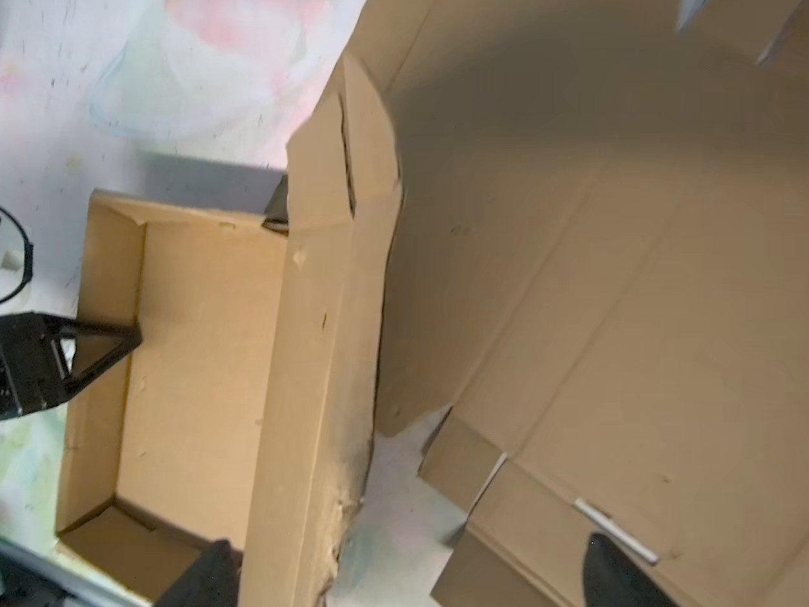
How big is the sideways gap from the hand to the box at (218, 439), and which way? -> With respect to the gripper tips, the lateral displacement of the box at (218, 439) is 15.6 centimetres left.
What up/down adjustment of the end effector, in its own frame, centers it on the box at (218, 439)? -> The up/down move of the end effector in its own frame that lines it up with the box at (218, 439) is 17.5 centimetres down.
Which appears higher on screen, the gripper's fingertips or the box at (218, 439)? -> The box at (218, 439) is higher in the photo.
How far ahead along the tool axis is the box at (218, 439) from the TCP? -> In the gripper's forward direction, the gap from the tips to the box at (218, 439) measures 23.0 centimetres.
